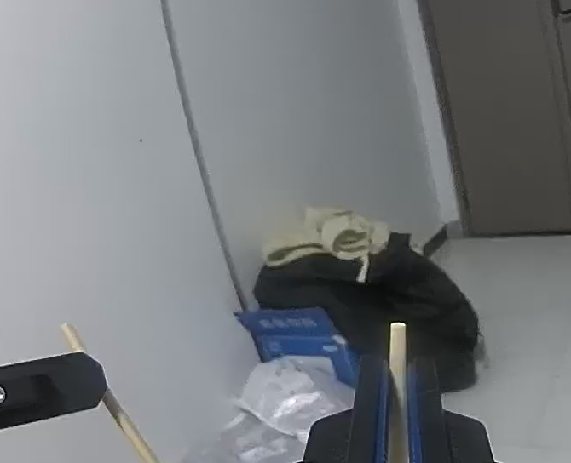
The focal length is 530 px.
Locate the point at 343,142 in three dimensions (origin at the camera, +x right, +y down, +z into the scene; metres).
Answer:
(0.205, -0.320, 1.865)

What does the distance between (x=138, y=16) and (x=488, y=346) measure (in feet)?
4.465

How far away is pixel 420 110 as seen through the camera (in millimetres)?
2381

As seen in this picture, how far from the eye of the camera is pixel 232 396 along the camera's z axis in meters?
1.364

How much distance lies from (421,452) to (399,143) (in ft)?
7.228

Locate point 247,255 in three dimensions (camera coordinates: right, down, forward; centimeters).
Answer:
(-10.6, 6.7, 145.6)

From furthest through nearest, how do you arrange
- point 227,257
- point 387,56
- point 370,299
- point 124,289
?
point 387,56
point 227,257
point 370,299
point 124,289

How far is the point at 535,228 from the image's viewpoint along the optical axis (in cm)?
229.7

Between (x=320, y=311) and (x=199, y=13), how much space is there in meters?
0.852

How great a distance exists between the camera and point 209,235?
1.353 m

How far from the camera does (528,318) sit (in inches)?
62.08

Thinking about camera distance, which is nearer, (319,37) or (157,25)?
(157,25)

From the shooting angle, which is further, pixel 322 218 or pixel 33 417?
pixel 322 218

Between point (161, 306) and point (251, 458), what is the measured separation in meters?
0.407

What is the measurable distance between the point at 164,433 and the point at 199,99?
841mm

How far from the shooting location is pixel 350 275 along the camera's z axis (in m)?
1.279

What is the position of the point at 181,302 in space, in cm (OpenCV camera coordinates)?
(-25.8, 17.1, 126.9)

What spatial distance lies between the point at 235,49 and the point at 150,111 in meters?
0.373

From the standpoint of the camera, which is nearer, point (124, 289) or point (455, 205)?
point (124, 289)

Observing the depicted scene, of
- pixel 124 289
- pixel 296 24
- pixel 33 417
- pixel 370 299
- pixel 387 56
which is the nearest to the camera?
pixel 33 417

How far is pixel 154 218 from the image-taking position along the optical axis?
4.019 feet

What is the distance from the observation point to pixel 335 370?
1.323 meters

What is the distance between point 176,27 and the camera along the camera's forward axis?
1280 mm
